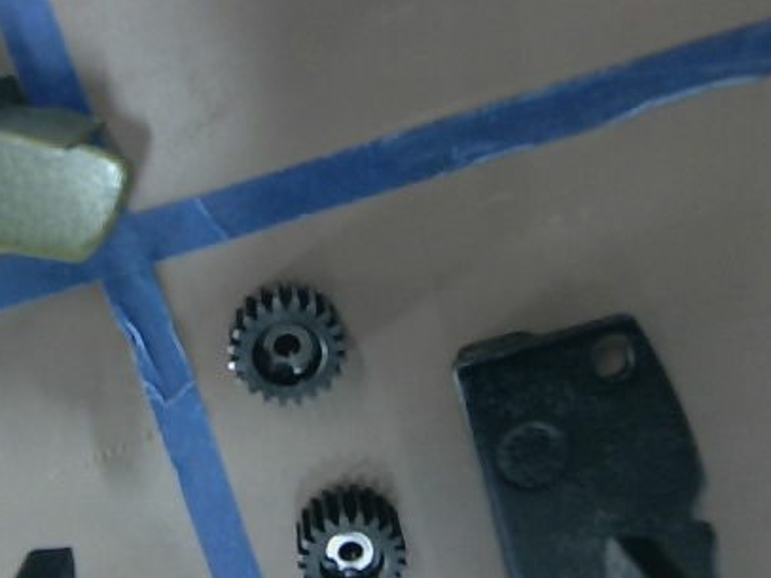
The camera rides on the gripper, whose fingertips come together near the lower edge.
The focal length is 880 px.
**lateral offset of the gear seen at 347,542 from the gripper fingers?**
0.4 cm to the right.

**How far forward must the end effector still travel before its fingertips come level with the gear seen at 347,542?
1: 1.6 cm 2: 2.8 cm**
1

